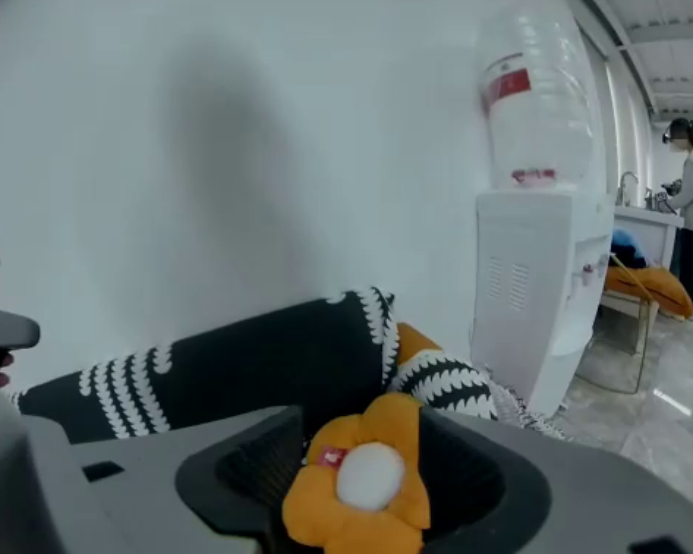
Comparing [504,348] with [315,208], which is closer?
[315,208]

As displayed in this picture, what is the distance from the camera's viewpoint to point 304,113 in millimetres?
414

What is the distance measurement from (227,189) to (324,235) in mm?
221

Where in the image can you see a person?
(692, 201)

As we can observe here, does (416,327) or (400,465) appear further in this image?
(416,327)

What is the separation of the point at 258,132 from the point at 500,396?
64.1 centimetres

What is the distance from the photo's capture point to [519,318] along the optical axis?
497mm

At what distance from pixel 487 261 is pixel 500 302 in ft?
0.418

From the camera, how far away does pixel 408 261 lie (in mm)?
557

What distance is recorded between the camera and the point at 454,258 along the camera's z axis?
0.599 metres

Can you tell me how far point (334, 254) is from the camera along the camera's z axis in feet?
1.641

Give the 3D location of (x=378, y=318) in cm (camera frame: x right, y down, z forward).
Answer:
(7.1, 9.2, 47.8)

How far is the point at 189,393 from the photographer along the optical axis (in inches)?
14.86

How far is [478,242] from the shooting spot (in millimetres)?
607

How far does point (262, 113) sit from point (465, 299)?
2.385ft

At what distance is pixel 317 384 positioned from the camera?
43.6 centimetres

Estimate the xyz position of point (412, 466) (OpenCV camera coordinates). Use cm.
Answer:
(9.6, 28.2, 25.3)

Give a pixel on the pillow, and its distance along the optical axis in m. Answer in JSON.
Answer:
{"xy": [362, 485], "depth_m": 0.243}

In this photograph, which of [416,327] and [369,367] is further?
[416,327]
